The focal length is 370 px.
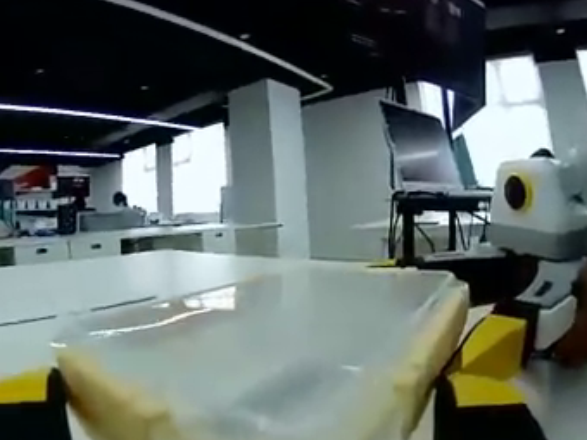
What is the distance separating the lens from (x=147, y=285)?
2.034 feet

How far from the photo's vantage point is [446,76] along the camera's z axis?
0.95 metres

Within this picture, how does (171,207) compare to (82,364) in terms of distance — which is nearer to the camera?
(82,364)

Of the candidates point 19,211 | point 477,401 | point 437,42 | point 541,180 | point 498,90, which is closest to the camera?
point 477,401

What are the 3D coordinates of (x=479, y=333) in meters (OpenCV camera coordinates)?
(0.081, 0.049, 0.138)

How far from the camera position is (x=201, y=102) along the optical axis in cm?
529.5

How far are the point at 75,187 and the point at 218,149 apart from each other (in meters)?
2.40

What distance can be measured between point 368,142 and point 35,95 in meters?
4.68

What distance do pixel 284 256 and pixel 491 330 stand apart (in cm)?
437.5

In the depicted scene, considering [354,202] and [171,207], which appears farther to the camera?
[171,207]

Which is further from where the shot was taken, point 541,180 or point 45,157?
point 45,157

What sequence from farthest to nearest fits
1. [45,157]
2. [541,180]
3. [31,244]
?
[45,157]
[31,244]
[541,180]

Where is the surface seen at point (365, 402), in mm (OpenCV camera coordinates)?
(19, 45, 81)

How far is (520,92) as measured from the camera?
3.79 metres

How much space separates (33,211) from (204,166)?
303.9 centimetres

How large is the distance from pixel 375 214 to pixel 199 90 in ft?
9.96

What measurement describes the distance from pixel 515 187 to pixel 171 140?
20.325 feet

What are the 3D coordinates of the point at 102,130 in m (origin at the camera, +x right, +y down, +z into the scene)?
(-3.162, -1.504, 5.362)

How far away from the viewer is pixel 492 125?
4.06m

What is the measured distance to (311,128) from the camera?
5455mm

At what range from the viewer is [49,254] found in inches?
76.19

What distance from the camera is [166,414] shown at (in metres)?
0.07

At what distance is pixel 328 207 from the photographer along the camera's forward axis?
5330 millimetres
